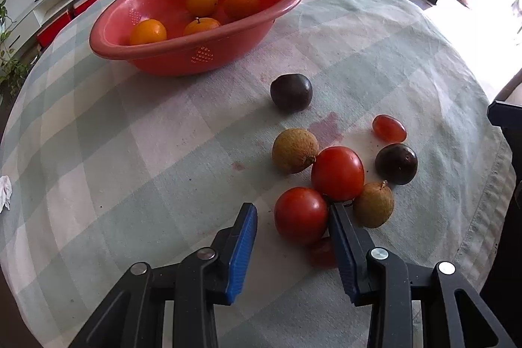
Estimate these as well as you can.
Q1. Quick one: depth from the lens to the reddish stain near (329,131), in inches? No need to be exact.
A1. Roughly 7 in from the viewpoint.

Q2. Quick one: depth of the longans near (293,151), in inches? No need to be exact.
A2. Roughly 5 in from the viewpoint.

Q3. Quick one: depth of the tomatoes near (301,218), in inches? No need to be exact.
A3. Roughly 4 in from the viewpoint.

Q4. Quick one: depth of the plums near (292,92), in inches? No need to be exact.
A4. Roughly 6 in from the viewpoint.

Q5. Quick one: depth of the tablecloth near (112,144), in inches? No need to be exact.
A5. Roughly 6 in from the viewpoint.

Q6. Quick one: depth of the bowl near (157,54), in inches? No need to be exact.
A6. Roughly 4 in from the viewpoint.

